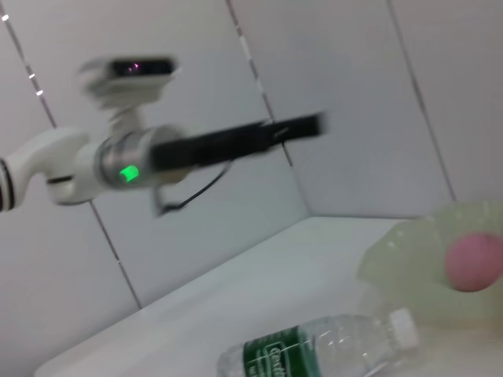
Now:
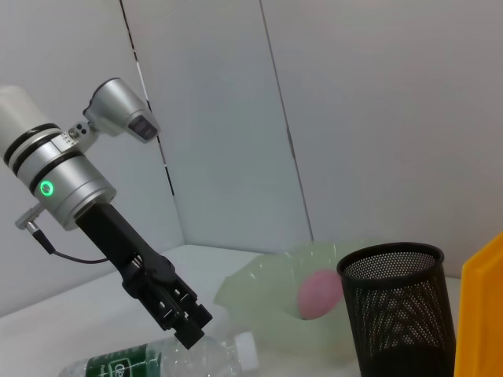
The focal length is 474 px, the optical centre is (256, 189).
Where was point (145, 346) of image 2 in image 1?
[296, 328]
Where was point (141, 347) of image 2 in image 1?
[292, 330]
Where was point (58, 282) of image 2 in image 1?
[199, 265]
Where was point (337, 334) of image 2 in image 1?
out of view
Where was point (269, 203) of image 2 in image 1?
[398, 165]
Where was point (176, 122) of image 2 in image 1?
[287, 94]
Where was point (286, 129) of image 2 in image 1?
[409, 81]
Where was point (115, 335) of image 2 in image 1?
[261, 314]
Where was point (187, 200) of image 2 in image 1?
[308, 173]
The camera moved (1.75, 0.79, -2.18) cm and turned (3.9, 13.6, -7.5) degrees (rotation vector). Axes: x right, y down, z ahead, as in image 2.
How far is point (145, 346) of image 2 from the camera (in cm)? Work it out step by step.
Match in image 1: (296, 328)
Lens distortion: small
With the camera's turn undone = (296, 328) rotated by (-3.9, -13.6, 7.5) degrees = (161, 363)
Shift in y = 363 - 346 = 17 px
Pixels from centre = 363 - 189 = 174 px
Depth = (focal length * move down - pixels from centre * move ahead) / shift = (474 * 0.79 - 174 * (-2.18)) / 17 = (374.46 - (-379.32)) / 17 = 753.78 / 17 = 44.3 cm
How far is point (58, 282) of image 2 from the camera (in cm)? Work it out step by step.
Match in image 1: (199, 265)
Lens distortion: small
With the camera's turn undone = (199, 265) rotated by (-3.9, -13.6, 7.5) degrees = (65, 288)
Shift in x = 65 - 58 = 7 px, too small to triangulate
Estimated depth ~ 91.5 cm
